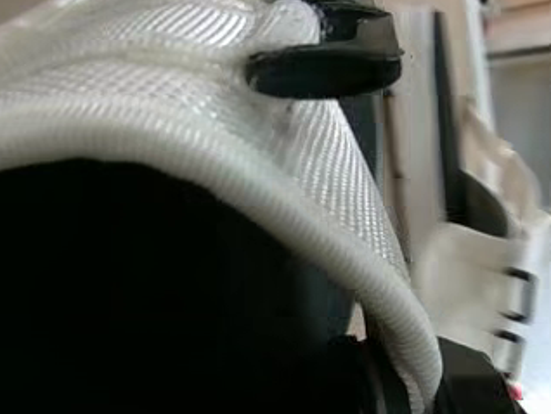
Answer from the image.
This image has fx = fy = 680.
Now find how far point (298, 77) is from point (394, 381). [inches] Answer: 1.3 inches.
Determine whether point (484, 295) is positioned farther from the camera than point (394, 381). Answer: Yes.
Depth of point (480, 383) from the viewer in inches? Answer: 2.7 inches.
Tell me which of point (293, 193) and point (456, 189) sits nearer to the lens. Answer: Point (293, 193).
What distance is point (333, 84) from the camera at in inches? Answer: 2.6 inches.
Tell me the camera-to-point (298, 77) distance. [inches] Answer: 2.6 inches.
